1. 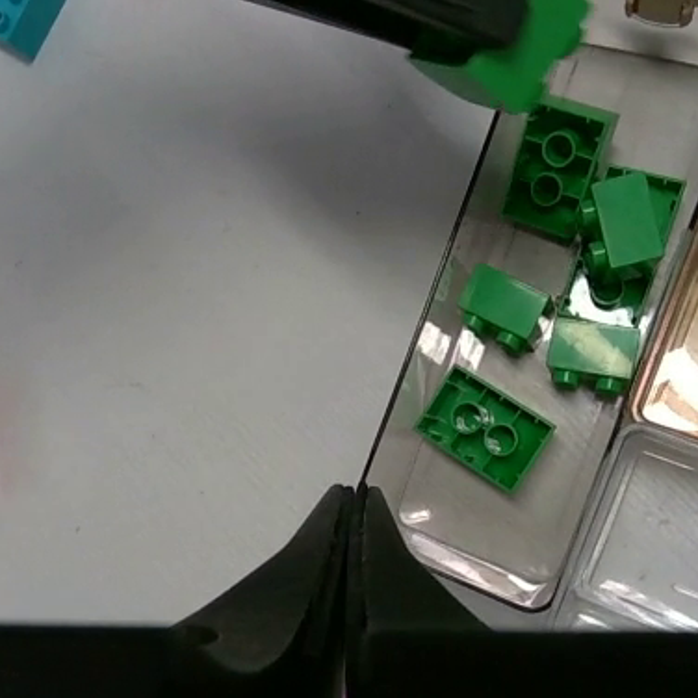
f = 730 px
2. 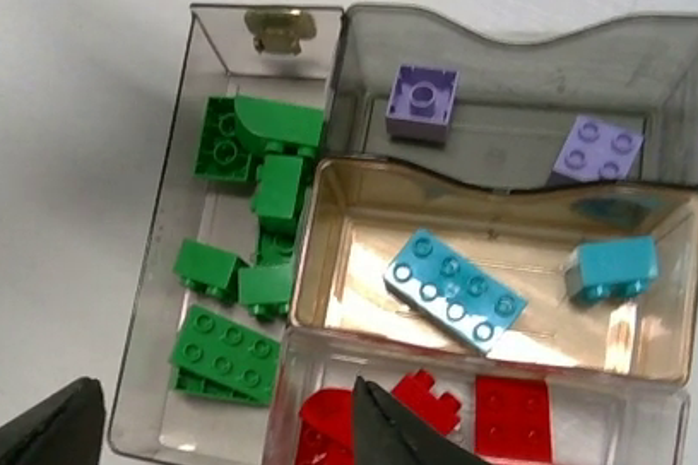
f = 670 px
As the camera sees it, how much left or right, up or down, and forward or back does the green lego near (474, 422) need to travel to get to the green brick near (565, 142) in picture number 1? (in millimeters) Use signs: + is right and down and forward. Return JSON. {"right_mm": 36, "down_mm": -112, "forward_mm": -8}
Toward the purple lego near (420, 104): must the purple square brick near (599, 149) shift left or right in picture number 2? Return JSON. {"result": "left"}
